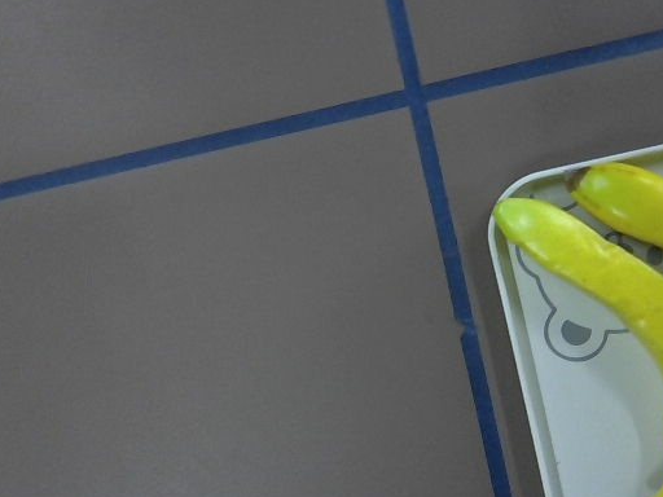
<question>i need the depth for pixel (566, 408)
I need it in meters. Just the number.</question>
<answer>0.338</answer>
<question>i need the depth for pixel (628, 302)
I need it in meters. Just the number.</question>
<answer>0.302</answer>
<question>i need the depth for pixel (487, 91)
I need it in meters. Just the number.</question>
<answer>0.333</answer>
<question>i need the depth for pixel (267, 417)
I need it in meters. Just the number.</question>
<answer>0.362</answer>
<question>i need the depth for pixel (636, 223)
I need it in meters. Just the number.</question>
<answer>0.301</answer>
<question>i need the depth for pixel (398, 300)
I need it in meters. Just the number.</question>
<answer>0.347</answer>
